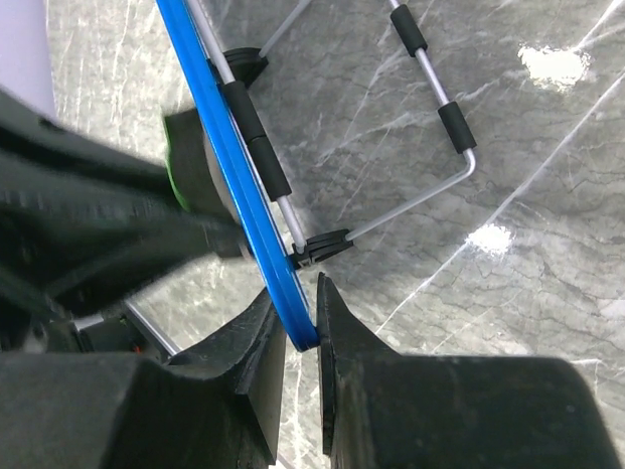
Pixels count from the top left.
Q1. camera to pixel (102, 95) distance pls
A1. Depth: 50.4 cm.

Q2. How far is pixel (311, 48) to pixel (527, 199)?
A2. approx 16.8 cm

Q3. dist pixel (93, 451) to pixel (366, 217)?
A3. Just about 24.2 cm.

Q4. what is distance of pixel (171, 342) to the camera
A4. Close to 52.3 cm.

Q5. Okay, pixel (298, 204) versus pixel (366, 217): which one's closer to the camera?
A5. pixel (366, 217)

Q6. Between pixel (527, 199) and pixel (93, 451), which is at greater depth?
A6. It's pixel (527, 199).

